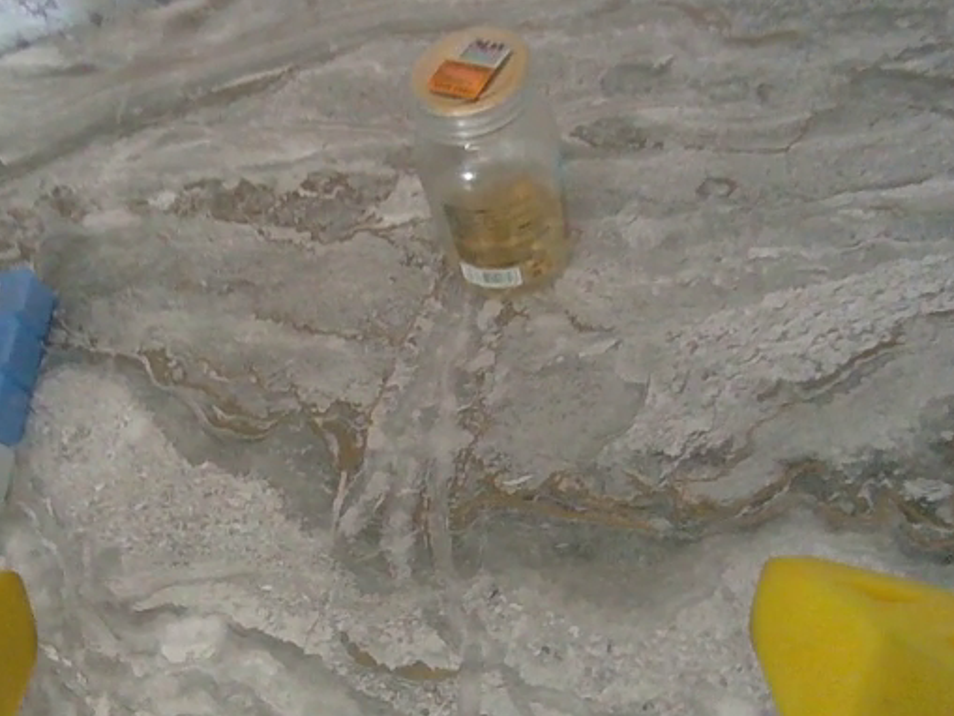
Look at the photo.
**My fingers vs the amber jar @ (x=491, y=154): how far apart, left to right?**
3.3 cm right

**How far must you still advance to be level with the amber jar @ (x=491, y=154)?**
16.2 cm

